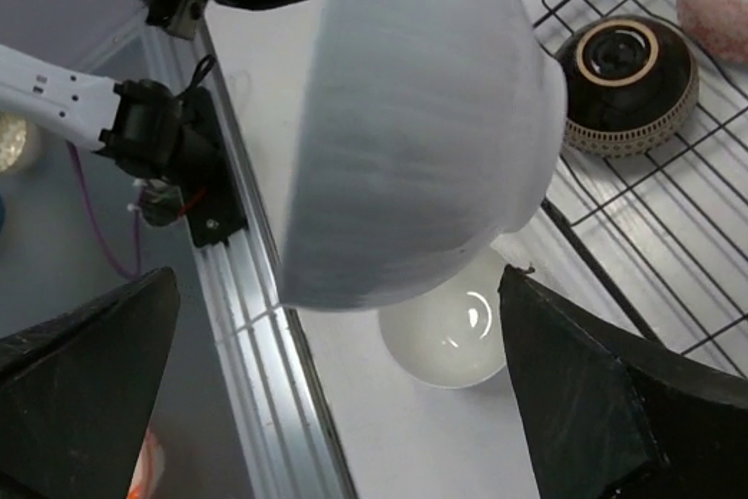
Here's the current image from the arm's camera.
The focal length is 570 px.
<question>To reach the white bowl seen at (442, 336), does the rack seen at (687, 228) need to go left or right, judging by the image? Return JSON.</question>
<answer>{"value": "left"}</answer>
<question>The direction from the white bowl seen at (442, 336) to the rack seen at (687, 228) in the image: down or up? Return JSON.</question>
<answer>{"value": "up"}</answer>
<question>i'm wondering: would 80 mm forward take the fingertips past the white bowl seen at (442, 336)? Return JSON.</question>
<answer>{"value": false}</answer>
